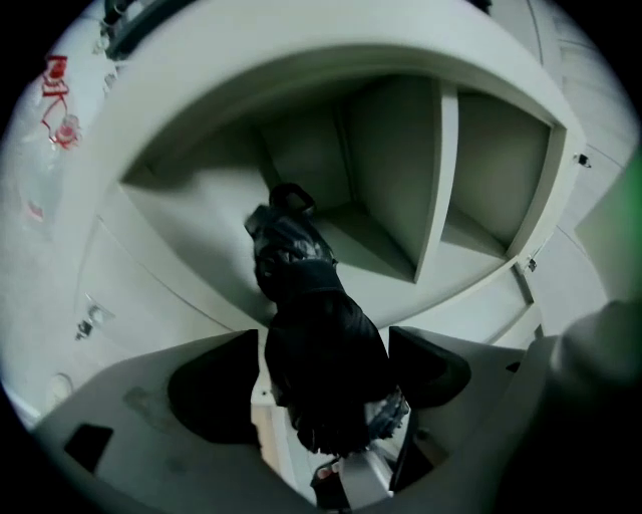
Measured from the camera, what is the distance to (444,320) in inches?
6.97

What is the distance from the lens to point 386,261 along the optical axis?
280 mm

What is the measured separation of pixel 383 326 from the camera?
0.20 metres

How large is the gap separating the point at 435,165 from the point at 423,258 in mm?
121

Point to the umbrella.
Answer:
(321, 340)

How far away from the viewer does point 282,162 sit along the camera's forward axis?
1.175ft

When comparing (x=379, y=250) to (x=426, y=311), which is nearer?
(x=426, y=311)

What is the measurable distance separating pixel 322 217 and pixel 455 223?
362mm

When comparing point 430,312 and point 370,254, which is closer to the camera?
point 430,312

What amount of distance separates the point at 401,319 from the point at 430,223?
5.30 inches

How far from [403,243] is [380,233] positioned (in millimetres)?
94

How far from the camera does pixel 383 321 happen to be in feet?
0.67

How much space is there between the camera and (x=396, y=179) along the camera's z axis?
18.9 centimetres

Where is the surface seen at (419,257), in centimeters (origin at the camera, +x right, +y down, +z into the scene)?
(13.7, 0.2, 19.3)

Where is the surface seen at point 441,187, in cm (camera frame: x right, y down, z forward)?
(11.1, -6.4, 11.3)

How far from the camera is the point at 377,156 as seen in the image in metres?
0.22

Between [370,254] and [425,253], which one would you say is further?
[370,254]

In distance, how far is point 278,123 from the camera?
0.29 metres
